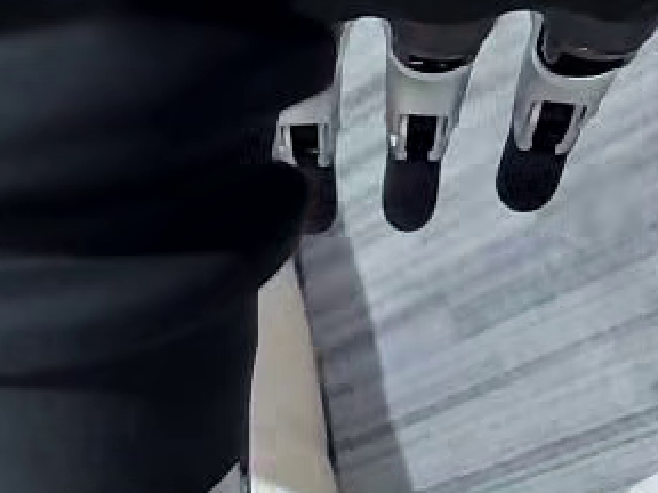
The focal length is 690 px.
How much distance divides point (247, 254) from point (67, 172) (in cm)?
1.5

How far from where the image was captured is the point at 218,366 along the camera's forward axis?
0.06 m

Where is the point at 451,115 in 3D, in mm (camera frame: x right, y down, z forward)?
(30, -31, 175)

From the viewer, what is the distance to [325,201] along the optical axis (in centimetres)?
16.9

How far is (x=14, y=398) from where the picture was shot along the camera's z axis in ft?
0.18

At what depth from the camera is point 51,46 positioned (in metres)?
0.05

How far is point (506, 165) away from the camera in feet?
0.59

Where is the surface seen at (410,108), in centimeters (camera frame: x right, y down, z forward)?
(1.9, -3.1, 16.9)

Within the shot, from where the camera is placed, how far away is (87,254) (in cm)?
5.2

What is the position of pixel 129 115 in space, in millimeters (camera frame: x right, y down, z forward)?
(-14, -9, 49)

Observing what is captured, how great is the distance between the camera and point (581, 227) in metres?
0.52

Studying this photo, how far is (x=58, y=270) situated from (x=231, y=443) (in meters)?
0.02

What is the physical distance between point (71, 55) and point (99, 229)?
0.01 meters

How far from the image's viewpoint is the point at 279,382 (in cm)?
55.8

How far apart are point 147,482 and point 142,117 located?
3.1cm

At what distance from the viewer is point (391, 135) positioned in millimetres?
180
